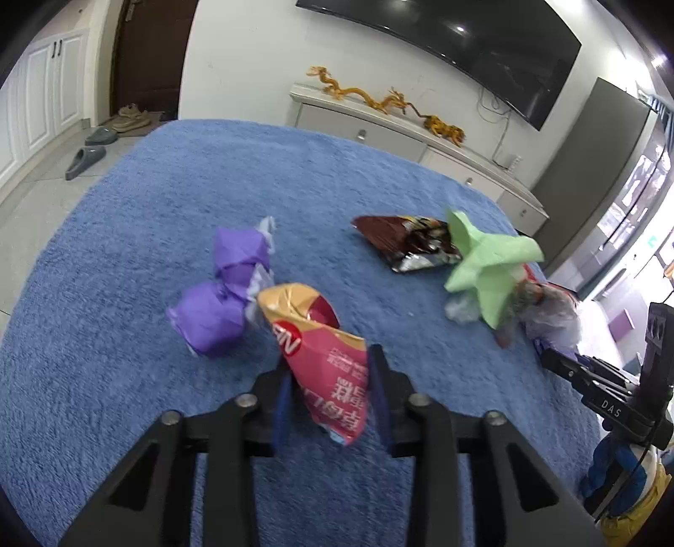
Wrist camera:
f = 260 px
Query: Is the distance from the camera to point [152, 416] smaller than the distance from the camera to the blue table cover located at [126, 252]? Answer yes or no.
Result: Yes
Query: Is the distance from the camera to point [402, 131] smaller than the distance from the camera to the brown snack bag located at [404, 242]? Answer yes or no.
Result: No
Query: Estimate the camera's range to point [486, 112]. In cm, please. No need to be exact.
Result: 107cm.
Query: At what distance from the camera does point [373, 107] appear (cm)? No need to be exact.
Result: The camera is 97cm from point [373, 107].
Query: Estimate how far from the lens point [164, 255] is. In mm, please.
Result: The depth is 139mm.
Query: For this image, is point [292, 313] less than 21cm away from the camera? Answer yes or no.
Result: Yes
